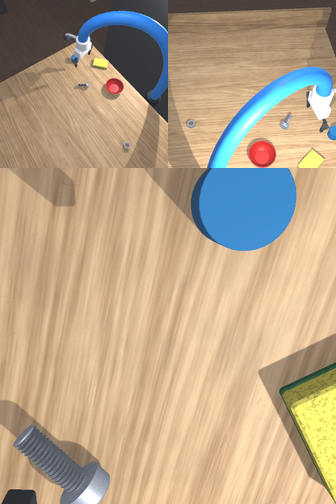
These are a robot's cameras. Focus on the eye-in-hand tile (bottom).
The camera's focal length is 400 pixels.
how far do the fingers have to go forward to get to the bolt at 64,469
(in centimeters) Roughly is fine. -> 11 centimeters
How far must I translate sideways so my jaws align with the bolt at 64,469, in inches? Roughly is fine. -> left 3 inches
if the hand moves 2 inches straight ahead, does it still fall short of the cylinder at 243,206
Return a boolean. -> true
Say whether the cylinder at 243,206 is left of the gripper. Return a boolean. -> false
